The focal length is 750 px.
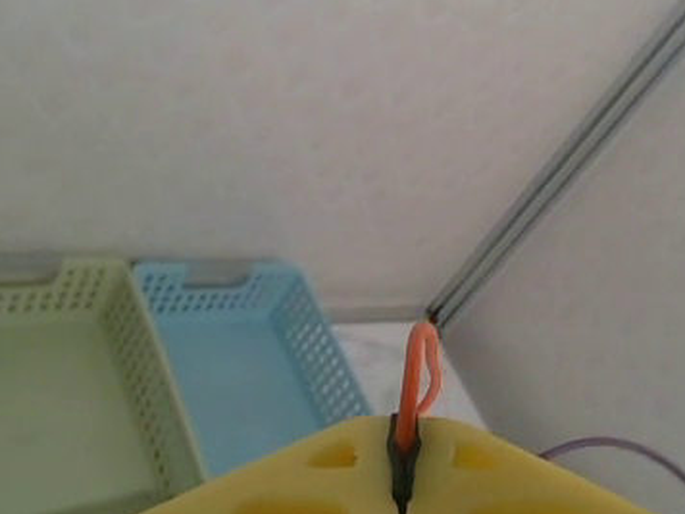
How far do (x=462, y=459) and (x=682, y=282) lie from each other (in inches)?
33.82

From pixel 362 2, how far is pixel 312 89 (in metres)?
0.097

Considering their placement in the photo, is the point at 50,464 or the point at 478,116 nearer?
the point at 50,464

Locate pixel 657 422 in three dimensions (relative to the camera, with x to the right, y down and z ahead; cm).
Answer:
(37.4, 19.6, 87.2)

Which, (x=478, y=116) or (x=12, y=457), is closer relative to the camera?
(x=12, y=457)

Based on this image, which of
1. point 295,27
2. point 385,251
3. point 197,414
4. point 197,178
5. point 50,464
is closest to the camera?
point 295,27

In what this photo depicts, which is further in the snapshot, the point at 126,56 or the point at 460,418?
the point at 460,418

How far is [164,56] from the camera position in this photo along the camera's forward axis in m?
0.609

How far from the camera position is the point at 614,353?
0.921 meters

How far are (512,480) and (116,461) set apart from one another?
0.692m

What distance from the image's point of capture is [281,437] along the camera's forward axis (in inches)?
32.37

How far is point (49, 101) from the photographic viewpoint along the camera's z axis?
603 mm

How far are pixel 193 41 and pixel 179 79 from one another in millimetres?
39

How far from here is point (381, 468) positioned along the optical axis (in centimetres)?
8.0

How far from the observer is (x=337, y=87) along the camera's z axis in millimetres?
710

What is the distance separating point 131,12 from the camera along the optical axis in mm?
566

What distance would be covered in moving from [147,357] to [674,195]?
0.614 metres

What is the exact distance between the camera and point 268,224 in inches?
32.90

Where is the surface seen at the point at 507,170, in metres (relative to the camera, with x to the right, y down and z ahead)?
(0.212, -0.111, 0.948)

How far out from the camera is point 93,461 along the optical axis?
69.8 centimetres

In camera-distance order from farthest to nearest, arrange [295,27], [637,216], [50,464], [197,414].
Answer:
[637,216] → [197,414] → [50,464] → [295,27]

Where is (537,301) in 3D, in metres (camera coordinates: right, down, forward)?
(0.270, 0.061, 1.022)

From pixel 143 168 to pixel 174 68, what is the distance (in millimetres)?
114
